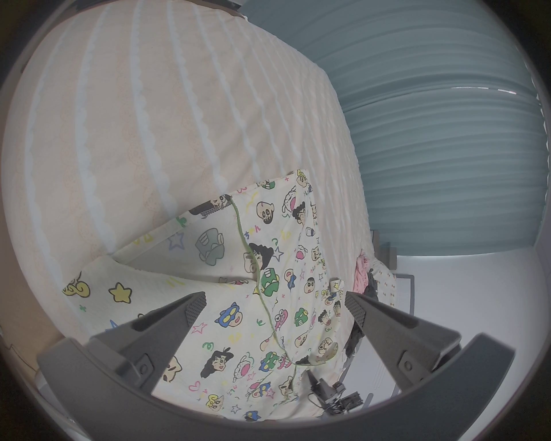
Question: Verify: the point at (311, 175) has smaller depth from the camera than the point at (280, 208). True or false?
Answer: false

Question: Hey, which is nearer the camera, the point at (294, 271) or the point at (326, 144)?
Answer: the point at (294, 271)

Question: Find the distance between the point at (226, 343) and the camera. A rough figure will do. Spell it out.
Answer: eighteen centimetres

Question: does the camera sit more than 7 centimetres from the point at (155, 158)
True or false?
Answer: true

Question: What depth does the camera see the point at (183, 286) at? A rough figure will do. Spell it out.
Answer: fourteen centimetres

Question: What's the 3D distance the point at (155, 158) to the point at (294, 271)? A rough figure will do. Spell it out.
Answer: thirty-one centimetres

